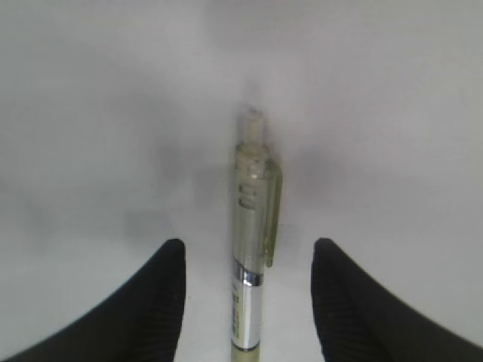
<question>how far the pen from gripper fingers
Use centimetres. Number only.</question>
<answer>0.9</answer>
